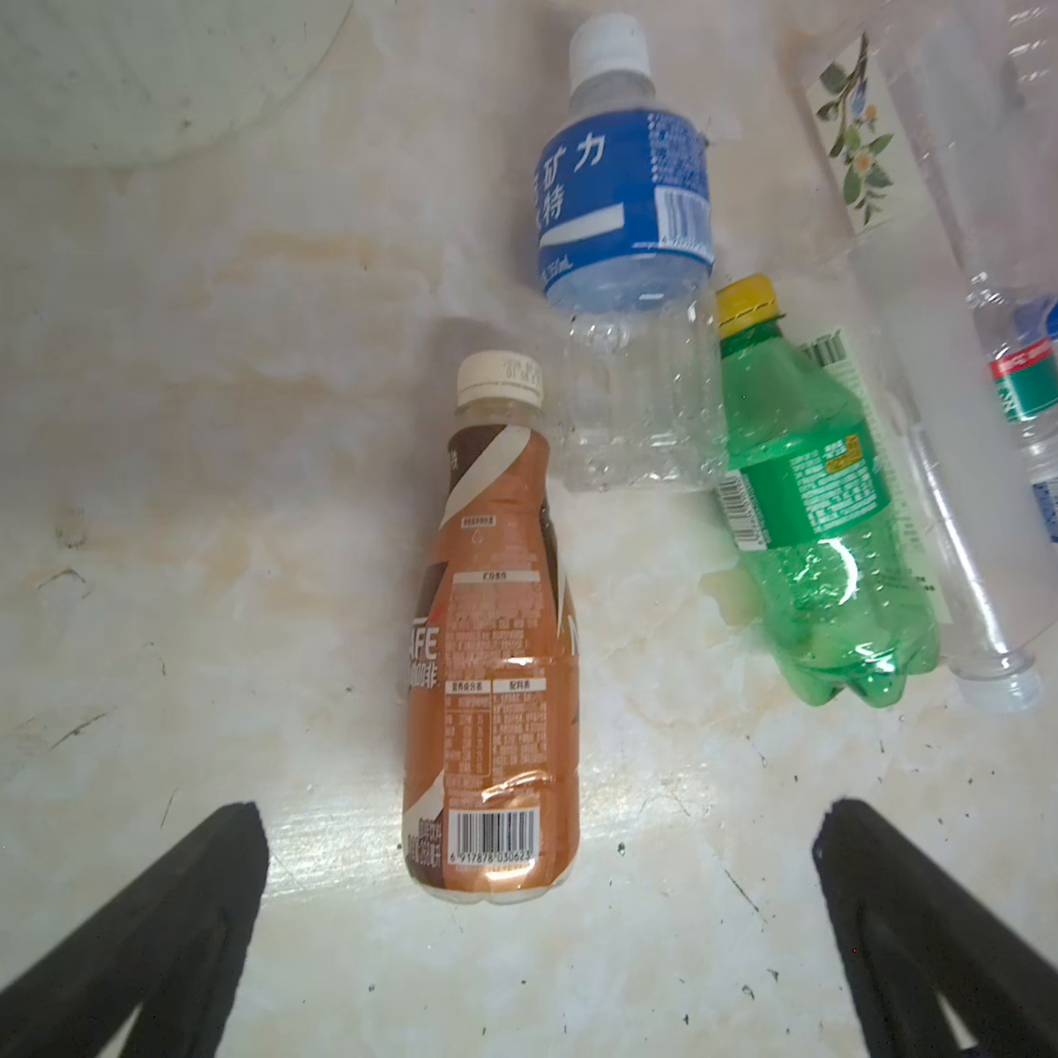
[request] Suppose the green bottle at pixel (806, 504) gets packed so it sits right over the brown bottle at pixel (495, 666). In the photo, does the green bottle at pixel (806, 504) move right or left?
[reply] left
[request] Suppose the green bottle at pixel (806, 504) leans over sideways onto the brown bottle at pixel (495, 666). Which side of the green bottle at pixel (806, 504) should be propped, left or right, camera's view?
[reply] left
